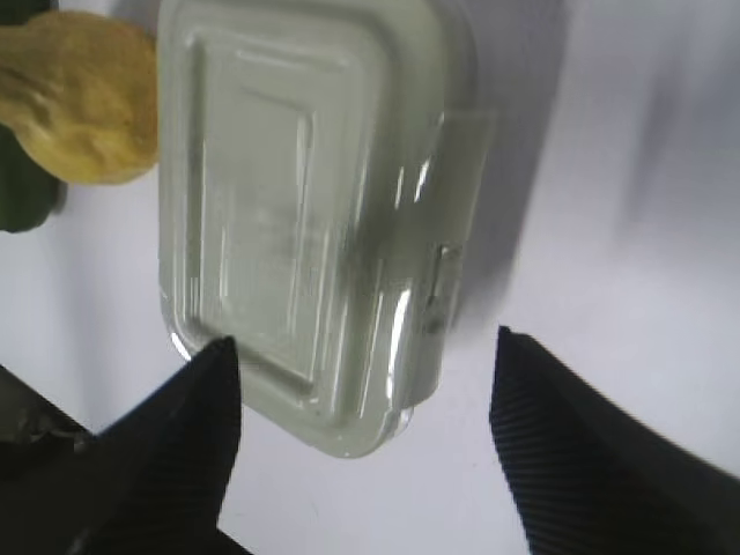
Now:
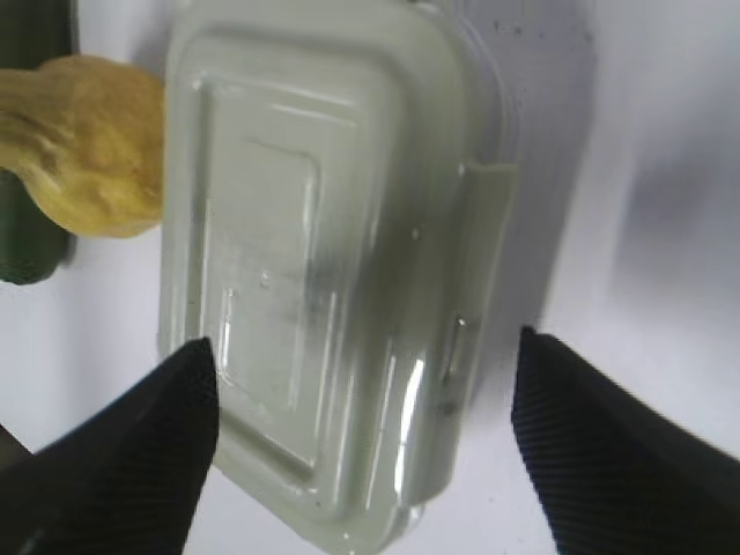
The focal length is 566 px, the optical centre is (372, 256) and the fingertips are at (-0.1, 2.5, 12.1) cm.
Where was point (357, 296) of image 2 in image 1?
[348, 237]
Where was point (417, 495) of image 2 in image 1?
[407, 400]
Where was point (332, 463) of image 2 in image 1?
[329, 378]
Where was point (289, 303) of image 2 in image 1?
[285, 239]
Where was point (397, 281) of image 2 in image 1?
[384, 221]
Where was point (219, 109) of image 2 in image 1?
[212, 64]
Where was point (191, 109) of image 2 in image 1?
[184, 65]
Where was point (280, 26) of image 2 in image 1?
out of view
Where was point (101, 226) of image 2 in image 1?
[94, 174]
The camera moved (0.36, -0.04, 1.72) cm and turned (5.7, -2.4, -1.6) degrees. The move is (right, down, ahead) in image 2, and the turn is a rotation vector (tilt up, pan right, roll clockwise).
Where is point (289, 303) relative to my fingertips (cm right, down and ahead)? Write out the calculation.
In image 1: (285, 239)
Lens distortion: small
Corrected for the turn = (285, 239) rotated by (-5.7, 2.4, 1.6) degrees = (309, 293)
Disparity in x = 309 − 289 = 20 px
Pixels from centre = 309 − 372 = -63 px
Depth = (focal length × move right − pixels from centre × move ahead) ÷ disparity = (566 × 0.36 − (-63) × 1.72) ÷ 20 = (203.76 − (-108.36)) ÷ 20 = 312.12 ÷ 20 = 15.6 cm
Right of the camera = (x − centre x) × depth ÷ focal length = (289 − 372) × 15.6 ÷ 566 = -2.3 cm
Down from the camera = (y − centre y) × depth ÷ focal length = (303 − 256) × 15.6 ÷ 566 = 1.3 cm
From the fingertips = (right, down, depth) − fingertips = (-2.3, 1.3, 15.6) − (-0.1, 2.5, 12.1) = (-2.2, -1.2, 3.5) cm
Between the fingers? no
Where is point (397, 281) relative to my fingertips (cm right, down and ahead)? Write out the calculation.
In image 1: (384, 221)
Lens distortion: small
Corrected for the turn = (384, 221) rotated by (-5.7, 2.4, 1.6) degrees = (408, 278)
Disparity in x = 408 − 397 = 11 px
Pixels from centre = 408 − 372 = 36 px
Depth = (focal length × move right − pixels from centre × move ahead) ÷ disparity = (566 × 0.36 − 36 × 1.72) ÷ 11 = (203.76 − 61.92) ÷ 11 = 141.84 ÷ 11 = 12.9 cm
Right of the camera = (x − centre x) × depth ÷ focal length = (397 − 372) × 12.9 ÷ 566 = 0.6 cm
Down from the camera = (y − centre y) × depth ÷ focal length = (281 − 256) × 12.9 ÷ 566 = 0.6 cm
From the fingertips = (right, down, depth) − fingertips = (0.6, 0.6, 12.9) − (-0.1, 2.5, 12.1) = (0.7, -1.9, 0.8) cm
Between the fingers? no
